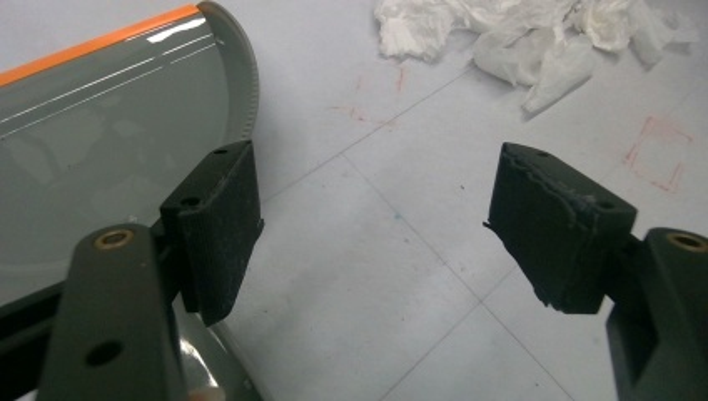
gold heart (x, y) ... Not visible
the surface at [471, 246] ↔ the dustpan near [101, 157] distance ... 0.175 m
